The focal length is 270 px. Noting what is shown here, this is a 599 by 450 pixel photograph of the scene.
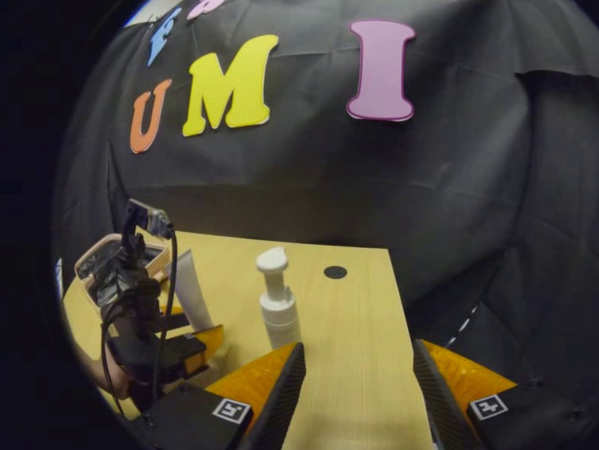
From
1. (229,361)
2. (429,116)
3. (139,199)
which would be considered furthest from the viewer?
(139,199)

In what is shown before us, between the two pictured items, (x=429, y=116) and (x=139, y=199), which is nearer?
(x=429, y=116)

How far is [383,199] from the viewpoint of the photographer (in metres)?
0.701

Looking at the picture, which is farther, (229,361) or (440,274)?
(440,274)

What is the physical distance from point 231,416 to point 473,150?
0.792 m

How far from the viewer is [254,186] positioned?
0.774 m

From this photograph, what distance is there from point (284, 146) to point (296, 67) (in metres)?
0.263

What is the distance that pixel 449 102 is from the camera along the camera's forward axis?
22.33 inches

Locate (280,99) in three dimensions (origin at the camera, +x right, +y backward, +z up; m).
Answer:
(-0.069, -0.663, 0.392)

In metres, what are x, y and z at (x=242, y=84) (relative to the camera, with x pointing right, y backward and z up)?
(-0.190, -0.675, 0.466)

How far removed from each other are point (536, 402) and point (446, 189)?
71.4 centimetres

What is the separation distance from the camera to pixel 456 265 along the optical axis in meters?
0.719

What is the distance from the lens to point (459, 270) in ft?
2.374

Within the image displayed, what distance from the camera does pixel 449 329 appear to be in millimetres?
818

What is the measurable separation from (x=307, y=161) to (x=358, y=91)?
255 millimetres

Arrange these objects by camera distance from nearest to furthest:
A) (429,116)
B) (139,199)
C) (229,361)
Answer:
1. (229,361)
2. (429,116)
3. (139,199)

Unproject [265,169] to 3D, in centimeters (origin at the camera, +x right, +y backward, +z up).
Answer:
(-10.2, -74.4, 18.1)

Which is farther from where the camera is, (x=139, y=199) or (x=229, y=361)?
(x=139, y=199)

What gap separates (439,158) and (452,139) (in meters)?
0.074

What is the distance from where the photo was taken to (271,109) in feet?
2.226

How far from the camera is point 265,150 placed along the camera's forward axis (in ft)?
2.372

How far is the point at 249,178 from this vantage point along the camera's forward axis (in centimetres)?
76.7

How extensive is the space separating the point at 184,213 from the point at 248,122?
40.0 centimetres
